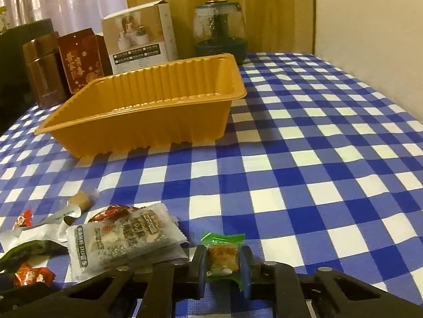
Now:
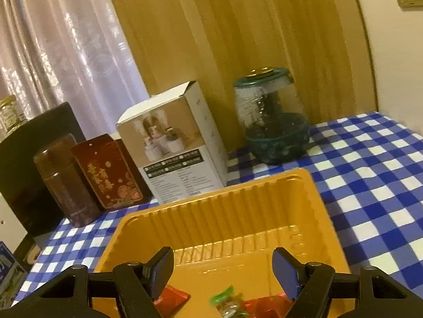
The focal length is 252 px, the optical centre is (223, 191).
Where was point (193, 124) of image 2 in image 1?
[159, 24]
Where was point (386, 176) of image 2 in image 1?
[300, 80]
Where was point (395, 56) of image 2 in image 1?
[332, 10]
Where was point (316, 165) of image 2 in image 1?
[247, 72]
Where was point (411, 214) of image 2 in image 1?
[312, 97]
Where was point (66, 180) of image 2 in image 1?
[45, 66]
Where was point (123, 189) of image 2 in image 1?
[91, 76]
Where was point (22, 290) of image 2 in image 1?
out of view
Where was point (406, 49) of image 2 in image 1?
[340, 5]
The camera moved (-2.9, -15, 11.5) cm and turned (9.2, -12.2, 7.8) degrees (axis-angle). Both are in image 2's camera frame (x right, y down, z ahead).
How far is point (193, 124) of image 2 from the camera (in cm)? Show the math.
In image 1: (159, 24)
Lens distortion: too large to triangulate
Estimated depth ≈ 38.3 cm
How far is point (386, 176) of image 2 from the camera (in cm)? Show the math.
In image 1: (300, 80)
Lens distortion: too large to triangulate
Estimated depth ≈ 32.7 cm
